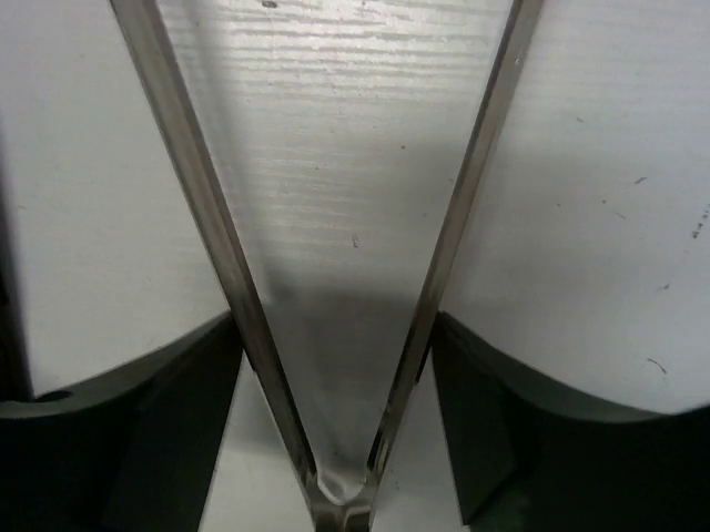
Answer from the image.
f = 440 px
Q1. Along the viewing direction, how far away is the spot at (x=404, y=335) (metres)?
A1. ~0.153 metres

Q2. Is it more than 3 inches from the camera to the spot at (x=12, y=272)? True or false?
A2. true

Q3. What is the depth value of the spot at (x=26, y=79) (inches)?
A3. ~5.3 inches

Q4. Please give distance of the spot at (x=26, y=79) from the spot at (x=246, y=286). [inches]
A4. ~3.7 inches

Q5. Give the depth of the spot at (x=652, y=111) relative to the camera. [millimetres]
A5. ~124 millimetres

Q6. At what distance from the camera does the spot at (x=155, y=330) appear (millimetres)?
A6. ~160 millimetres

